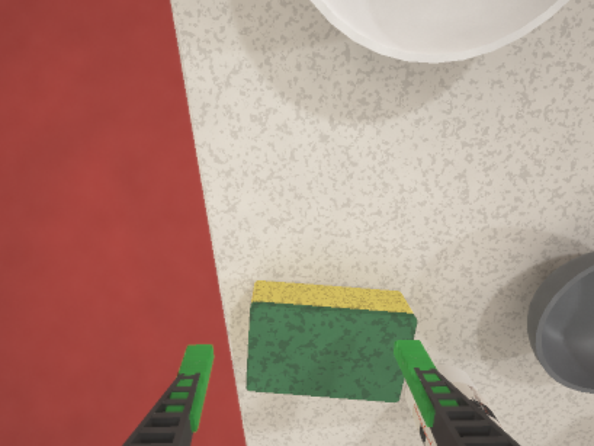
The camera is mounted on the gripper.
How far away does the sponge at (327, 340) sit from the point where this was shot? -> About 19.5 centimetres
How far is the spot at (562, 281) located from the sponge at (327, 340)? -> About 12.3 centimetres
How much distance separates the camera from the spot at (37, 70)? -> About 78.3 centimetres
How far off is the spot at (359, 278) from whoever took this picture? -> About 21.7 centimetres
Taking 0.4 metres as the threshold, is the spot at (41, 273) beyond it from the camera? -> Yes
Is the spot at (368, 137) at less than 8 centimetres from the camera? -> No
